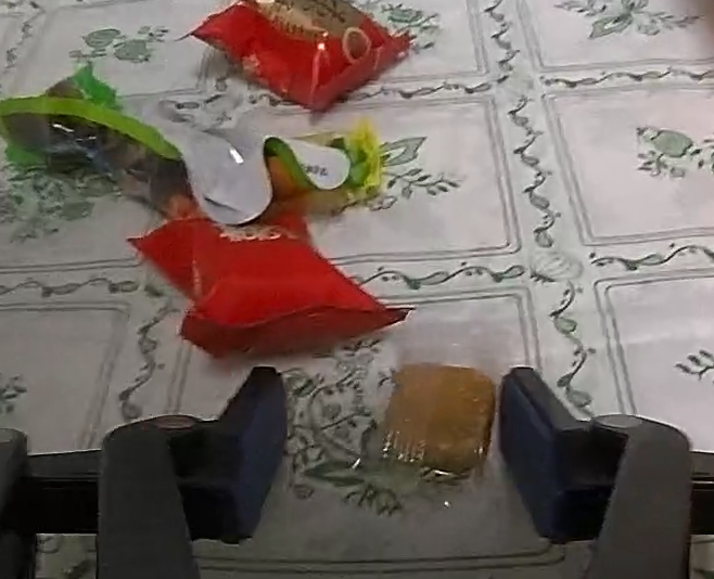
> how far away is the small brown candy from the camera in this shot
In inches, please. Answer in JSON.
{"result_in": 6.6}
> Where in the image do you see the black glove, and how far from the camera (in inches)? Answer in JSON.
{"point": null, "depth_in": null}
